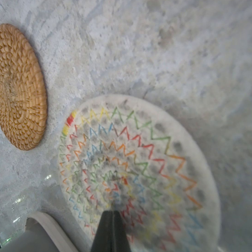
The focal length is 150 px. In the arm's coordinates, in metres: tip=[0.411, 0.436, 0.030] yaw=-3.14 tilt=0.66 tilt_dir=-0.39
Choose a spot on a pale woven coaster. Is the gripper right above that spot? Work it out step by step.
Pale woven coaster: at (152, 142)
Spot straight below the gripper: (117, 209)
Gap right in the image ≈ 0.024 m
Gap up in the image ≈ 0.051 m
Image right, in the arm's axes = (cos(yaw), sin(yaw)) = (cos(-3.14), sin(-3.14)) = (-1.000, -0.002)
Image up, in the arm's axes = (-sin(yaw), cos(yaw)) = (0.002, -1.000)
Move = gap right × image right + gap up × image up = 0.024 × (-1.000, -0.002) + 0.051 × (0.002, -1.000) = (-0.024, -0.051) m
Goal = tip + move = (0.411, 0.436) + (-0.024, -0.051) = (0.387, 0.385) m
Distance to move = √((-0.024)² + (-0.051)²) = 0.056 m
Lined up (within 0.02 m)? 0.056 ≥ 0.02, so no
